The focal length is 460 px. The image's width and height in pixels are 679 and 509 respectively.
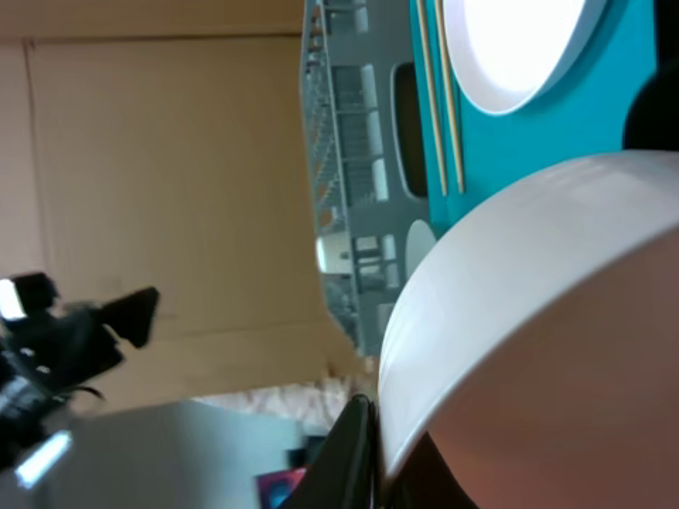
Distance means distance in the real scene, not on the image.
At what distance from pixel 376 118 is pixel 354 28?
10.0cm

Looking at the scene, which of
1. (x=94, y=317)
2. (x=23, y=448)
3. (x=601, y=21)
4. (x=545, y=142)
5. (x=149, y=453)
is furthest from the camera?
(x=149, y=453)

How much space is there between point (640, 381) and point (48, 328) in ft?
1.620

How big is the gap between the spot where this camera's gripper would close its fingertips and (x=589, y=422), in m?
0.074

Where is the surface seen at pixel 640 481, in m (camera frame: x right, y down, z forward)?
(0.084, 0.063, 0.121)

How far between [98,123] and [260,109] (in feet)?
1.154

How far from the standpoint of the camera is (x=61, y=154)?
3.423ft

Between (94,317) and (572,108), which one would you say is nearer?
(572,108)

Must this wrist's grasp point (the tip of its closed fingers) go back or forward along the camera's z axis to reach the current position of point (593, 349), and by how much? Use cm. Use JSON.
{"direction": "forward", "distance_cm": 2.8}

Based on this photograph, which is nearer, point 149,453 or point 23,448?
point 23,448

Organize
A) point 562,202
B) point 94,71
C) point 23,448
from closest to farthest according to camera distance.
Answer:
1. point 562,202
2. point 23,448
3. point 94,71

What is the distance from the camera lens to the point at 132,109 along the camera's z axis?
1.049 m

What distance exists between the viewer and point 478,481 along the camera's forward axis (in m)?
0.123

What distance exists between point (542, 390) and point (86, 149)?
44.66 inches

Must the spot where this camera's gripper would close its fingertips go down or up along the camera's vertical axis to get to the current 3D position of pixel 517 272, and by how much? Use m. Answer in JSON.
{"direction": "up", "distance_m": 0.032}

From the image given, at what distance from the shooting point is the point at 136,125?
1050mm

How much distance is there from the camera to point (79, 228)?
3.445 ft

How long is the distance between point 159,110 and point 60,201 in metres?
0.290

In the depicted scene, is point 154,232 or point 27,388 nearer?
point 27,388

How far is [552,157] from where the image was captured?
27.7cm

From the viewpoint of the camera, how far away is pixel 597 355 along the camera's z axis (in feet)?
0.404

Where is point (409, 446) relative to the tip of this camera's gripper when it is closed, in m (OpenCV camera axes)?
(0.002, -0.007, -0.030)

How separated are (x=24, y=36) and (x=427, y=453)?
1.263 meters

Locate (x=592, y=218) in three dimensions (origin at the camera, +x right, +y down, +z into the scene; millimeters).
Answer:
(38, -5, 66)

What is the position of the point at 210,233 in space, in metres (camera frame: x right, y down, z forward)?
(-0.290, -0.047, 1.068)

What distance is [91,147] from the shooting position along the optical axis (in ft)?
3.432

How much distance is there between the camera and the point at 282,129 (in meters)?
1.071
